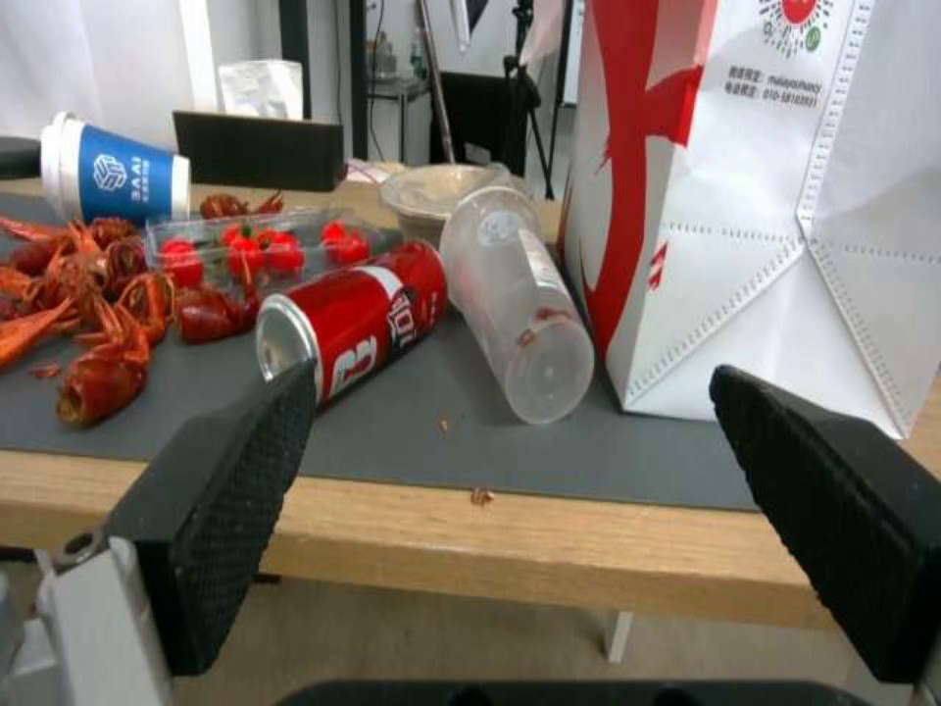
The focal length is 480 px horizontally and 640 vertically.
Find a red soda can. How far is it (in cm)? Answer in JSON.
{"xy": [351, 320], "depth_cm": 29.3}
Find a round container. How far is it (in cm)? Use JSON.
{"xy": [508, 290], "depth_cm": 30.2}
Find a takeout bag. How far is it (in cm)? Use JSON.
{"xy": [750, 226], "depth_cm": 27.4}
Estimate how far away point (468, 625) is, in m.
1.14
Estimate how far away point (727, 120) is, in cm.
25.4
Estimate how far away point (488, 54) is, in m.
2.62
